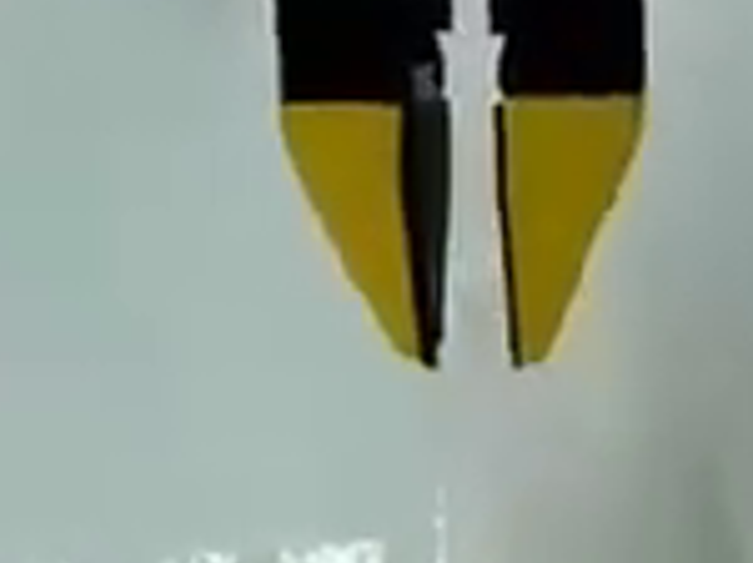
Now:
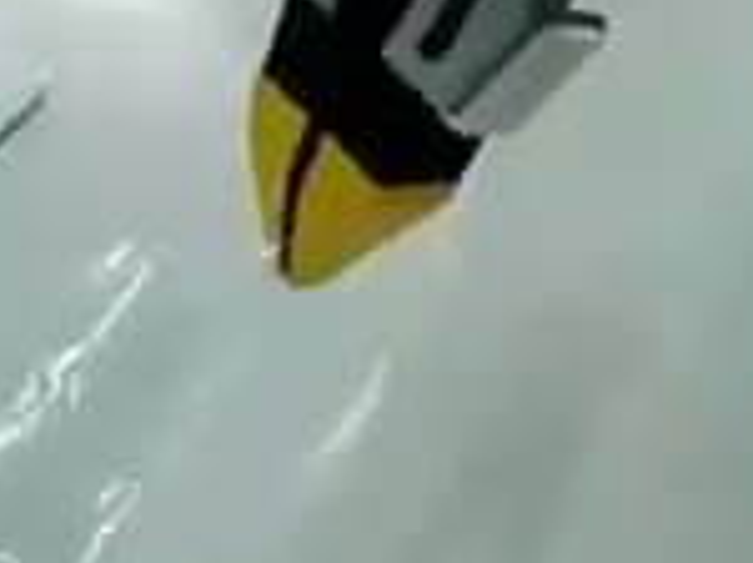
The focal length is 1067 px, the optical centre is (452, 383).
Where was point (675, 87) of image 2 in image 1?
[254, 202]
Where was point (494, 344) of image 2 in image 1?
[125, 528]
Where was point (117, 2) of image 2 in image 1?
out of view
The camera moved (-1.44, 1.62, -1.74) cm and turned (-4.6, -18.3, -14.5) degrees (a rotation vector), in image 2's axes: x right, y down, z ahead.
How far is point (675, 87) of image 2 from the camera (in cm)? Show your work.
Same point in image 1: (254, 202)
Lens distortion: too large to triangulate
Depth: about 39.6 cm
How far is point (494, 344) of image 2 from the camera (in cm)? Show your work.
Same point in image 1: (125, 528)
Lens distortion: too large to triangulate
Depth: about 32.4 cm
